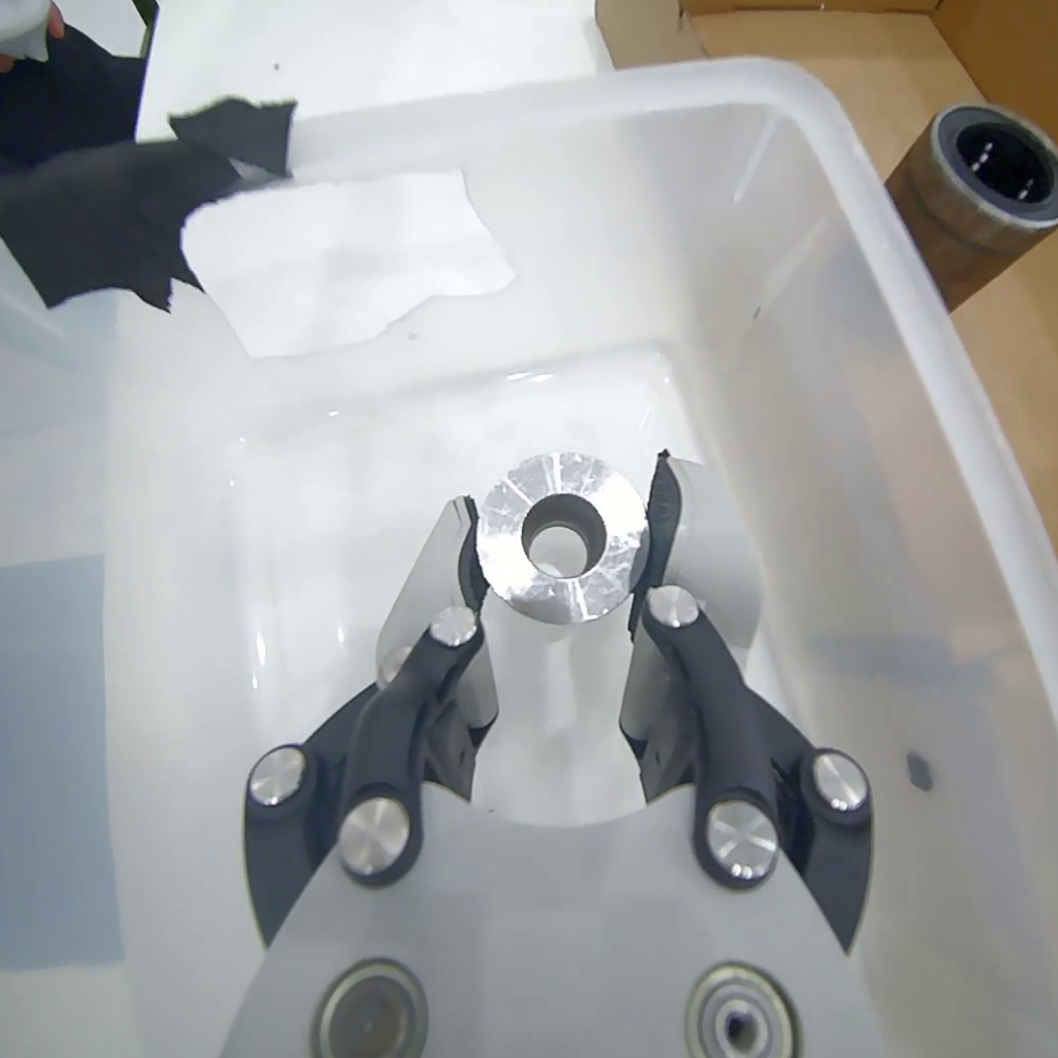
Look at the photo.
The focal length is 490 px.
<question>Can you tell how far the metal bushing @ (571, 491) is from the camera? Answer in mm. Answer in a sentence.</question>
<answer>In camera coordinates, the metal bushing @ (571, 491) has a depth of 113 millimeters.</answer>
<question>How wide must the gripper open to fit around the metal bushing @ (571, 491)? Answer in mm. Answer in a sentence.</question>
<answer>A grasp on the metal bushing @ (571, 491) requires a jaw opening of about 37 millimeters.</answer>
